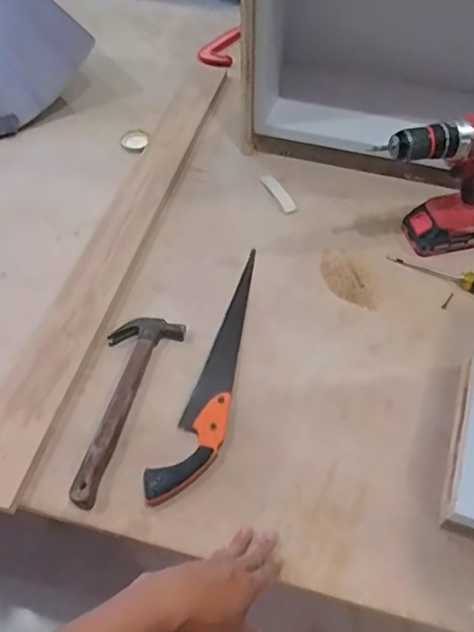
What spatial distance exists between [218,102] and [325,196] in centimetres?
31.8

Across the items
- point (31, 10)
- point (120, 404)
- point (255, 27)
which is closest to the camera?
point (120, 404)

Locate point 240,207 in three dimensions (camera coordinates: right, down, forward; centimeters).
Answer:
(0.6, -18.2, 91.5)

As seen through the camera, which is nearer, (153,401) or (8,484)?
(8,484)

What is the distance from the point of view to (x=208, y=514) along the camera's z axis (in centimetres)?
63.3

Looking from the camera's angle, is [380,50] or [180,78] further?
[180,78]

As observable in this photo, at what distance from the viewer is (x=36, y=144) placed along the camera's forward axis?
1.032 metres

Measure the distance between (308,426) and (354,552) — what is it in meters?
0.147

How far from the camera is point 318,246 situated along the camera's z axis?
0.862 m

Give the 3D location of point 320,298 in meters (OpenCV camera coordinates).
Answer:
(0.121, -0.026, 0.802)

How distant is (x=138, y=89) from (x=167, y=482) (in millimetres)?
796

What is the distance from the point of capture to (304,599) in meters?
1.238

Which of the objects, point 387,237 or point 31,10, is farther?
point 31,10

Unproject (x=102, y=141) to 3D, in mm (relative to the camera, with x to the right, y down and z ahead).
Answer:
(-254, -330, 1029)

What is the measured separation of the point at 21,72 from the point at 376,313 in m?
0.803

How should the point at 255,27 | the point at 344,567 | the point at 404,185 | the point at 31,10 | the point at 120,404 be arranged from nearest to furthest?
the point at 344,567
the point at 120,404
the point at 255,27
the point at 404,185
the point at 31,10

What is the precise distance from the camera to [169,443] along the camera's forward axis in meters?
0.685

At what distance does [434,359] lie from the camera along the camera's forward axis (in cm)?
74.7

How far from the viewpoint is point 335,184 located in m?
0.952

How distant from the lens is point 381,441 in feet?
2.211

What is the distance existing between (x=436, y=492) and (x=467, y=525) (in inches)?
2.32

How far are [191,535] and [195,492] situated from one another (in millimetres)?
49

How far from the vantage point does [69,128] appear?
105.2cm
